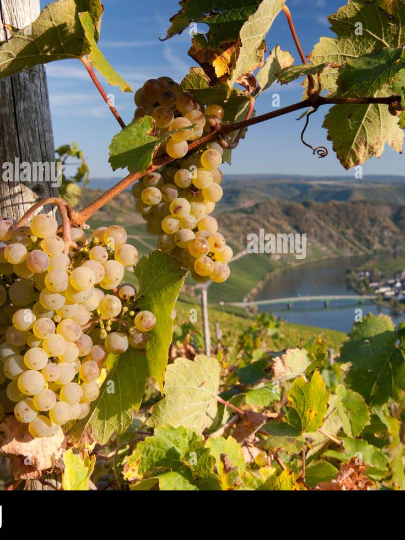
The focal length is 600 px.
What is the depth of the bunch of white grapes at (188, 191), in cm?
41.9
